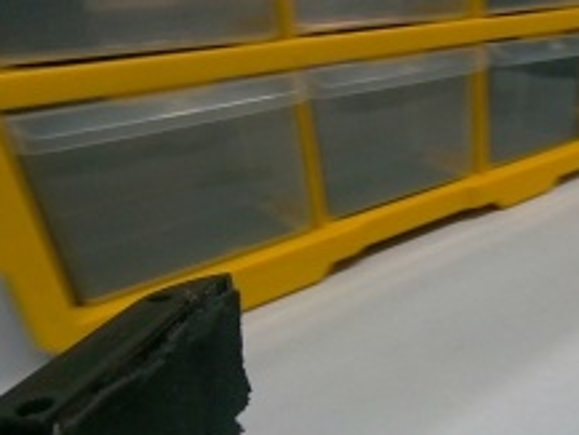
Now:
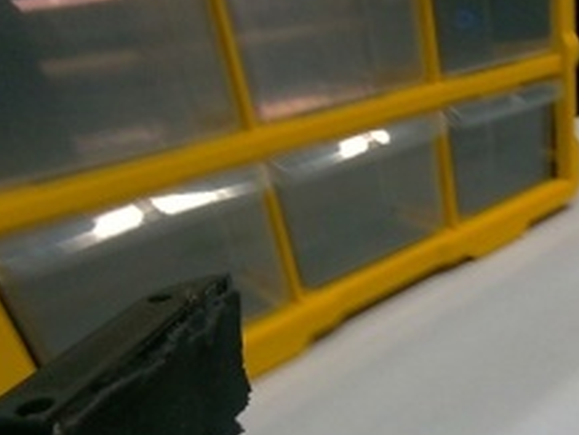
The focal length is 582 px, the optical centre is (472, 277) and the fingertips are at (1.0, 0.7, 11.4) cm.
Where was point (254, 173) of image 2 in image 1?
[290, 86]
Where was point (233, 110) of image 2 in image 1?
[271, 14]
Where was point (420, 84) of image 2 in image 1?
[462, 16]
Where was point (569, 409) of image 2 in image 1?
out of view
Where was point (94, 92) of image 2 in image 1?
out of view
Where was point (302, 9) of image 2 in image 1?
out of view
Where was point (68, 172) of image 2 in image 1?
[98, 53]
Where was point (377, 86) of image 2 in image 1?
[419, 12]
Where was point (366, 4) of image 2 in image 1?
out of view
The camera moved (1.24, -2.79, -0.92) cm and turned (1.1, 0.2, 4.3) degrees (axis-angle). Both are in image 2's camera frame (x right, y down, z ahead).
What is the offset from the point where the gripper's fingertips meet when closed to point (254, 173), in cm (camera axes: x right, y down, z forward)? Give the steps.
In image 1: (290, 86)
Lens distortion: small
Corrected for the turn = (290, 86) rotated by (-1.1, -0.2, -4.3) degrees = (276, 112)
Parallax in y = 112 - 173 = -61 px
Pixels from centre = 112 - 277 = -165 px
Depth = (focal length * move down - pixels from centre * move ahead) / parallax = (582 * (-2.79) - (-165) * (-0.92)) / (-61) = (-1623.78 - 151.8) / (-61) = -1775.58 / (-61) = 29.1 cm
Right of the camera = (x - centre x) * depth / focal length = (254 - 472) * 29.1 / 582 = -10.9 cm
Down from the camera = (y - centre y) * depth / focal length = (173 - 277) * 29.1 / 582 = -5.2 cm
From the fingertips = (right, down, depth) - fingertips = (-10.9, -5.2, 29.1) - (1.0, 0.7, 11.4) = (-11.9, -5.9, 17.7) cm
Between the fingers? no
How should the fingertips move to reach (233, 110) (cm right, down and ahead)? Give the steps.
In image 1: (271, 14)
Lens distortion: small
Corrected for the turn = (271, 14) rotated by (-1.1, -0.2, -4.3) degrees = (252, 43)
Parallax in y = 43 - 110 = -67 px
Pixels from centre = 43 - 277 = -234 px
Depth = (focal length * move down - pixels from centre * move ahead) / parallax = (582 * (-2.79) - (-234) * (-0.92)) / (-67) = (-1623.78 - 215.28) / (-67) = -1839.06 / (-67) = 27.4 cm
Right of the camera ≈ -11.4 cm
Down from the camera ≈ -8.0 cm
From the fingertips = (right, down, depth) - fingertips = (-11.4, -8.0, 27.4) - (1.0, 0.7, 11.4) = (-12.4, -8.7, 16.0) cm
Between the fingers? no
